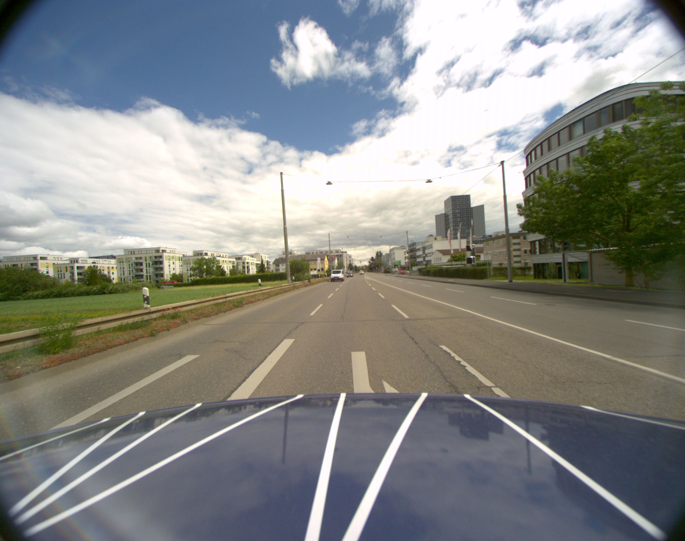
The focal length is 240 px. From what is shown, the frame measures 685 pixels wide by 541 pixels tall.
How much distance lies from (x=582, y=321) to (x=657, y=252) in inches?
403

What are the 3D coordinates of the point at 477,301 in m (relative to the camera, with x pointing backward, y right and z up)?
(-12.09, 6.70, -1.41)

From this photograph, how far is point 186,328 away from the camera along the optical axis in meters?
7.08

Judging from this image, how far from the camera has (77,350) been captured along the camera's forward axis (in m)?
4.76

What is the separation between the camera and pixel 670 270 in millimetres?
11122

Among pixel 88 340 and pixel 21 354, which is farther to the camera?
pixel 88 340

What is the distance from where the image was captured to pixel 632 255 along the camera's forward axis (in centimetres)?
1218

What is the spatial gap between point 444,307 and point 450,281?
58.7 feet

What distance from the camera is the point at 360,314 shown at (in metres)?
9.15

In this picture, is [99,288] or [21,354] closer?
[21,354]

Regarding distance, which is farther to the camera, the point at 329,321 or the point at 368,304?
the point at 368,304

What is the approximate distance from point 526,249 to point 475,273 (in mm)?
36292

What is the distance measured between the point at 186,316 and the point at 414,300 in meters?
10.4

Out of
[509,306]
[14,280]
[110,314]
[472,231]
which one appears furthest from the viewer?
[14,280]

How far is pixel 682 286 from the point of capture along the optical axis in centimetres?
1109

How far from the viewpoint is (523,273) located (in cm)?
4911

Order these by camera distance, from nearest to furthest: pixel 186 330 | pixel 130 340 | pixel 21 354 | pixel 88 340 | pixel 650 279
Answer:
pixel 21 354, pixel 88 340, pixel 130 340, pixel 186 330, pixel 650 279

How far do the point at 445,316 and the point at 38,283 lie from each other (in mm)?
105670

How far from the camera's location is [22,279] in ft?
216

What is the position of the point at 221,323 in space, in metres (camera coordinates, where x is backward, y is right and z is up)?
(-8.41, -4.27, -1.74)

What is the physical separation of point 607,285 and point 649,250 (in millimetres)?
3094

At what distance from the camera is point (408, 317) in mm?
8419

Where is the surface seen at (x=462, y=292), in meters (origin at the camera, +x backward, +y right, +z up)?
(-16.83, 8.28, -1.32)
